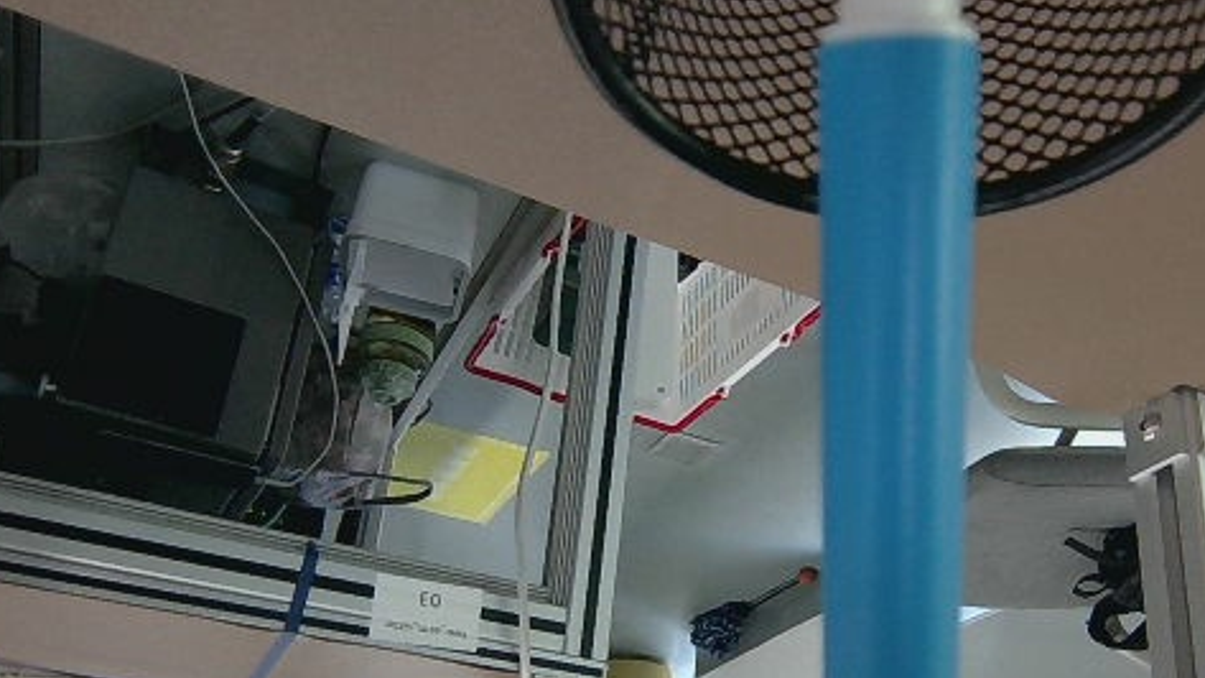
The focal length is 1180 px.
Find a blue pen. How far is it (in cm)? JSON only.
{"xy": [895, 485], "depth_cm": 9.9}
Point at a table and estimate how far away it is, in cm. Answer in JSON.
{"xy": [222, 1], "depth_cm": 27.6}
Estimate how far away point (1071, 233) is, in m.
0.34
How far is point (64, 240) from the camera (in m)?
1.63
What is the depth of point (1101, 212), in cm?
33.3
